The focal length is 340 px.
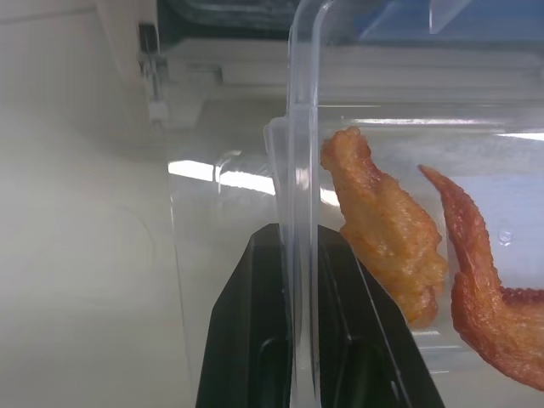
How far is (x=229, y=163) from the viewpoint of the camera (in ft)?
0.503

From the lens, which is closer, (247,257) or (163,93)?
(247,257)

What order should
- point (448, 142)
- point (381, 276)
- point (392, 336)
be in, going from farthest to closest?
point (448, 142) > point (381, 276) > point (392, 336)

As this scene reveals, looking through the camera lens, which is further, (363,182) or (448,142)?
(448,142)

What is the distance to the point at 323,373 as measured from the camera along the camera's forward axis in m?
0.067

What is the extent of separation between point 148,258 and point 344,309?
0.123 metres

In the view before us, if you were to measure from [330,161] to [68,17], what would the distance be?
0.152 meters

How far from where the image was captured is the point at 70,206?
0.157 meters

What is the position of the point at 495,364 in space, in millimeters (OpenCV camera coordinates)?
(70, 50, 104)

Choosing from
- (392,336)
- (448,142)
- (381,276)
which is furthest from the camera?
(448,142)

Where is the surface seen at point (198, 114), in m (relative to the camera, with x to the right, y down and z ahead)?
(-0.036, -0.045, 0.164)

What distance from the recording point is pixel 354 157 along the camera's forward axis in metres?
0.104

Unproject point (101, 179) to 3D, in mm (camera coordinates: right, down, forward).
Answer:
(-82, -12, 161)

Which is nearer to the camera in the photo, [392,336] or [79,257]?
[392,336]

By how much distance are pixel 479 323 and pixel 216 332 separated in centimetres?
8.8

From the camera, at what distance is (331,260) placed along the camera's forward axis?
0.073m

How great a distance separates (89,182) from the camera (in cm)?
16.0

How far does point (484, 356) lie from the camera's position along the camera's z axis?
0.105m

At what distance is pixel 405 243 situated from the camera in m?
0.096

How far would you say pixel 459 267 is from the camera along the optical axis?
0.111 meters

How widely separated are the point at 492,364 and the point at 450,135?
8.9 cm

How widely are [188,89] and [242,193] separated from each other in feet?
0.197
